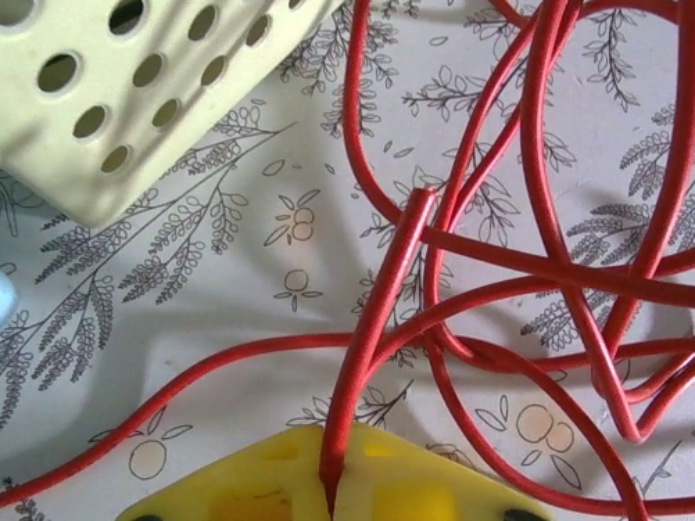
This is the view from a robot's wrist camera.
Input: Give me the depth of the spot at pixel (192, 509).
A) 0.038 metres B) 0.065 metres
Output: B
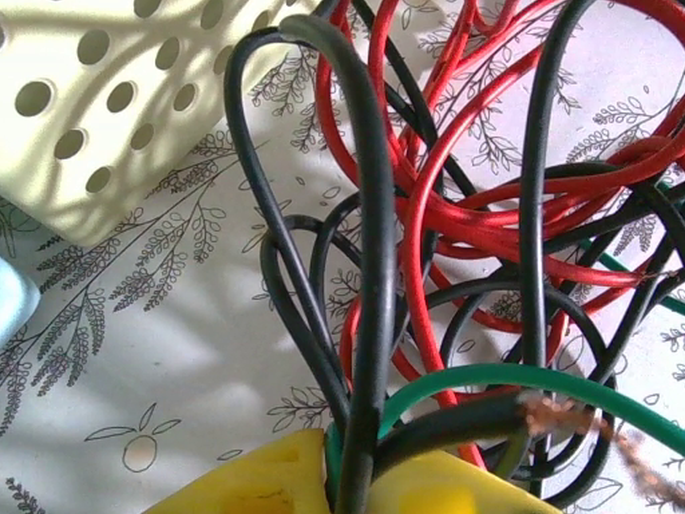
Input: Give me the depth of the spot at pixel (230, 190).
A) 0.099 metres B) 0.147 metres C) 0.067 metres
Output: B
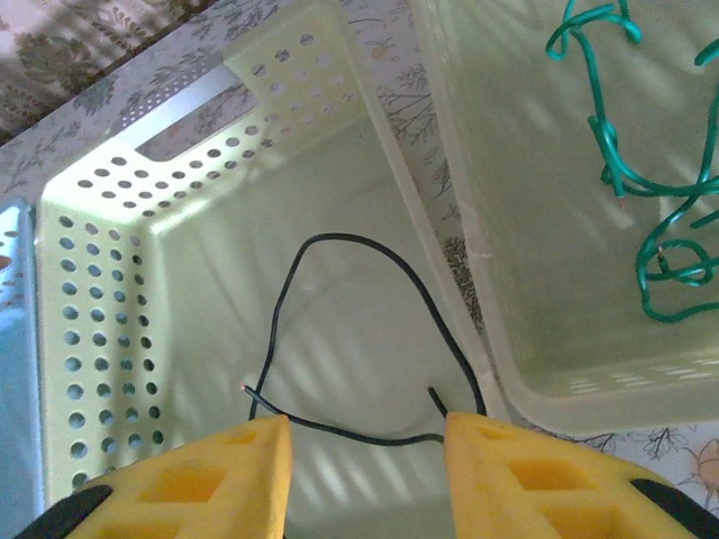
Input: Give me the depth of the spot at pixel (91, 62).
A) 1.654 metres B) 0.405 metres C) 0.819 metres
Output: B
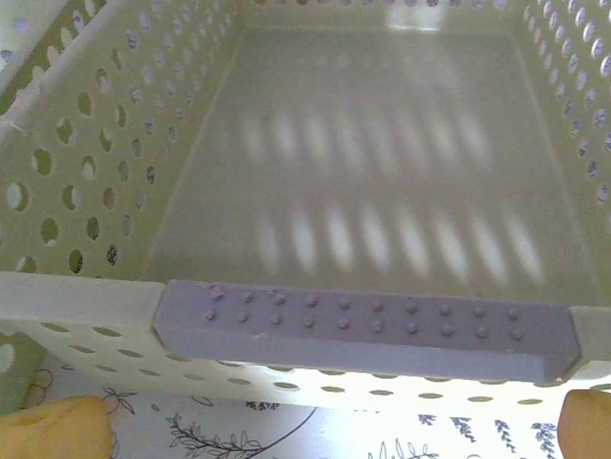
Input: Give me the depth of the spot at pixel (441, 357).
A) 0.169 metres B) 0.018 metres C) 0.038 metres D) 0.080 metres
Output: D
